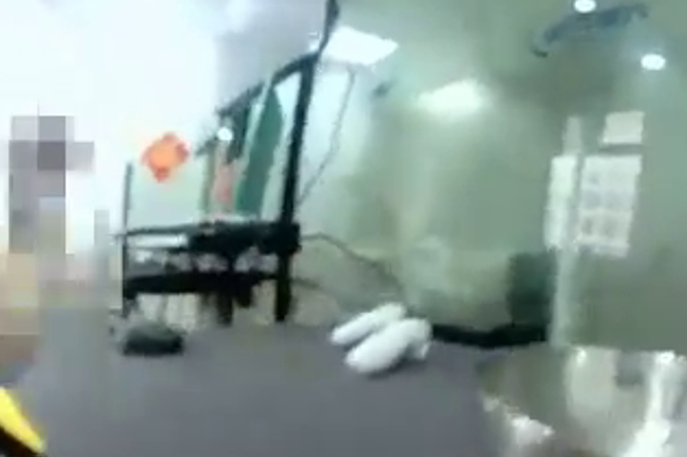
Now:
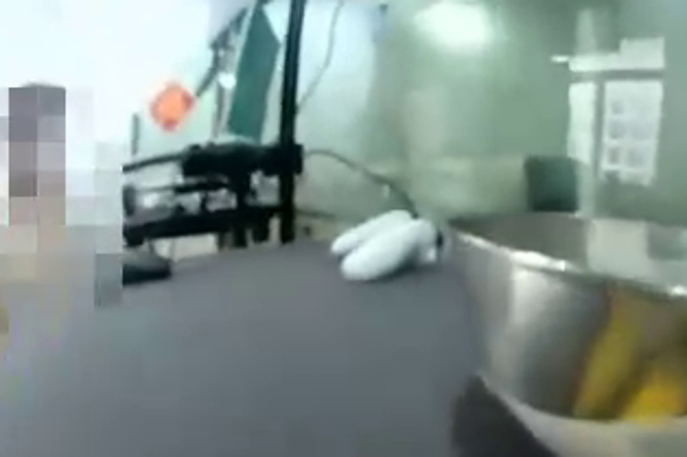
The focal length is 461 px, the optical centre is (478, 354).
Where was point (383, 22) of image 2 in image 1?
[382, 103]
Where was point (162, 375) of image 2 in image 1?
[207, 456]
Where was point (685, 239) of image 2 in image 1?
[644, 366]
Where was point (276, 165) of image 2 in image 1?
[276, 244]
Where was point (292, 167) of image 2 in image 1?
[289, 246]
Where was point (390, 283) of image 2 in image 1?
[392, 375]
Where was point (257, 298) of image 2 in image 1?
[273, 384]
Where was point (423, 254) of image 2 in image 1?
[419, 349]
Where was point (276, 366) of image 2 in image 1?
[308, 455]
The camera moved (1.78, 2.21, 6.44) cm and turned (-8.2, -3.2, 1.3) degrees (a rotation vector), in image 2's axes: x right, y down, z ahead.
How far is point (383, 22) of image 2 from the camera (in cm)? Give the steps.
In image 1: (382, 103)
Lens distortion: too large to triangulate
Depth by eye ≈ 84.6 cm
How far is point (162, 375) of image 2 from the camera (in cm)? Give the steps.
In image 1: (207, 456)
Lens distortion: too large to triangulate
Depth by eye ≈ 23.0 cm
